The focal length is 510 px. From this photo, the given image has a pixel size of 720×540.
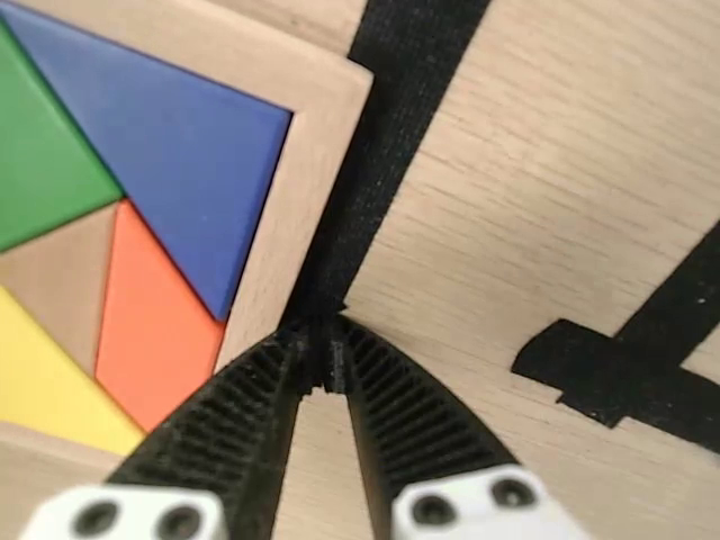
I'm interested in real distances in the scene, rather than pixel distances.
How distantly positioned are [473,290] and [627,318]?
0.115 feet

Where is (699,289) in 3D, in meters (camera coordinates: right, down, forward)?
(0.074, 0.006, 0.109)

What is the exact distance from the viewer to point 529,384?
12.6 centimetres

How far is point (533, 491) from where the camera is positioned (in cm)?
7.2

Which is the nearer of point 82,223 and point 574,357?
point 82,223

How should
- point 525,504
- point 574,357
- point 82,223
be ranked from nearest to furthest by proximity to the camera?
point 525,504 < point 82,223 < point 574,357

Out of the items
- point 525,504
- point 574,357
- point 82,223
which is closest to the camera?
point 525,504

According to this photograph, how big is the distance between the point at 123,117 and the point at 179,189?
0.015m

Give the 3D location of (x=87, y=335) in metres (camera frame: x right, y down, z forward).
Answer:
(-0.060, 0.016, 0.115)

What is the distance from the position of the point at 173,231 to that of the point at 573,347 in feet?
0.301

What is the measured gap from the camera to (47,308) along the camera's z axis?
0.365 feet

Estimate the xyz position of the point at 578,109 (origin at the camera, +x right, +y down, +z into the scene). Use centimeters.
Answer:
(4.0, -2.7, 9.2)

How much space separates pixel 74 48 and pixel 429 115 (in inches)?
2.35

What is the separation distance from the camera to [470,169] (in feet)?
0.324

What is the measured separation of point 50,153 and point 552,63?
8.9cm

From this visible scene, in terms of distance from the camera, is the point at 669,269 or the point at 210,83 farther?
the point at 669,269

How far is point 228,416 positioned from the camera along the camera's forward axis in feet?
0.296

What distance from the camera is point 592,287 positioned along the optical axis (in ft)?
0.363

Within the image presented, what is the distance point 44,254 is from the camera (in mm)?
103

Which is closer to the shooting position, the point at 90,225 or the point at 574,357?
the point at 90,225

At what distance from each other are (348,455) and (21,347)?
0.282 feet

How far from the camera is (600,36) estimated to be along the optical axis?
0.086 m

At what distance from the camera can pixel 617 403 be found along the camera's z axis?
128mm
